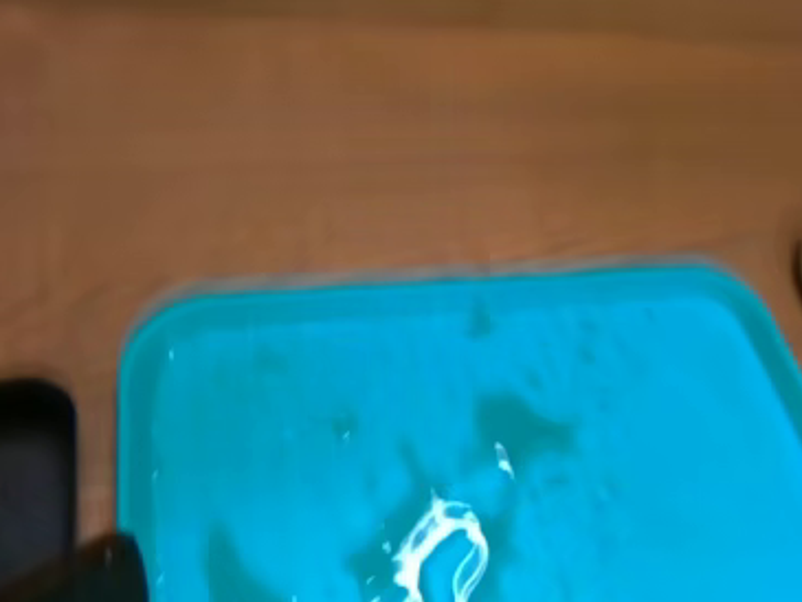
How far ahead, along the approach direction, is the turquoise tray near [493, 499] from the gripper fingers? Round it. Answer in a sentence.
In the pointing direction, the distance still to close between the jaws and the turquoise tray near [493, 499] is 9 in.
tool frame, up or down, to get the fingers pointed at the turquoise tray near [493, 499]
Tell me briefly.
Move the gripper down.
